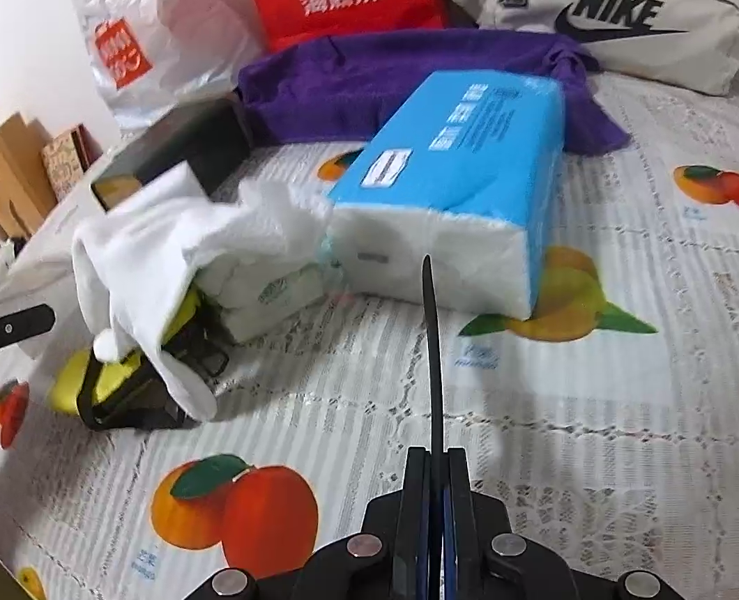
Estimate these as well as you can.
[request] what is distance of point (x=339, y=66) to the camera
Use inches.
[reply] 18.0
[request] what is distance of point (x=551, y=28) to the camera
Use inches.
[reply] 14.2
[request] what is distance of point (x=615, y=267) to the camera
Use inches.
[reply] 7.4
[request] what is distance of point (x=257, y=586) to the camera
Use inches.
[reply] 2.6
